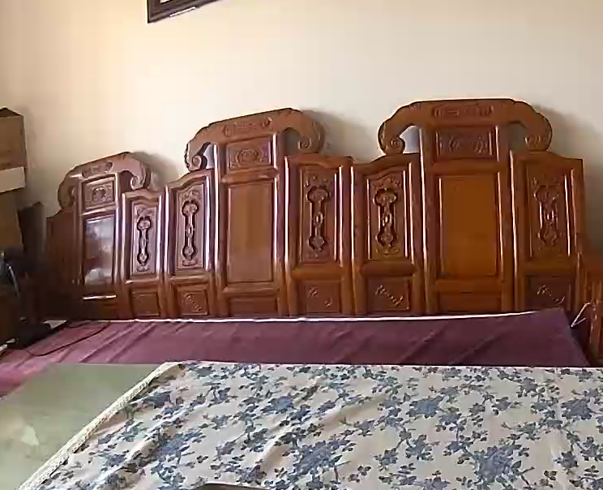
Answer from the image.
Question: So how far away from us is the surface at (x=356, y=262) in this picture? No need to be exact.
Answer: 5 feet

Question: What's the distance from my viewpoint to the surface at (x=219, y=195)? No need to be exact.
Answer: 6 feet

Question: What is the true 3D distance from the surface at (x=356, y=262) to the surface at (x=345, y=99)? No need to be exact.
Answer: 2 feet

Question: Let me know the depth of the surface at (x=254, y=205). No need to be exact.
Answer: 6 feet

